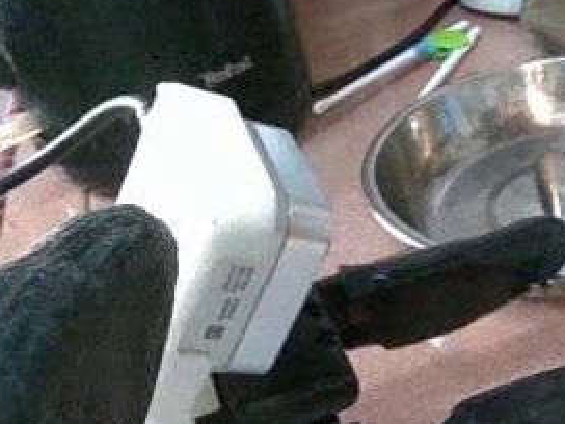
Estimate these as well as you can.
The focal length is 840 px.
1. What's the camera depth reading for the point at x=387, y=32?
Around 21.9 inches
2. How far are the point at x=23, y=3 and the point at x=387, y=32 from each other?
Around 9.9 inches
3. I need to know: is the point at x=104, y=310 nearer the camera than the point at x=23, y=3 is?
Yes
4. Find how much deeper the point at x=455, y=38 is than the point at x=1, y=321 in this image.
Around 16.7 inches
5. which one is more distant the point at x=561, y=283 or the point at x=173, y=40
The point at x=173, y=40
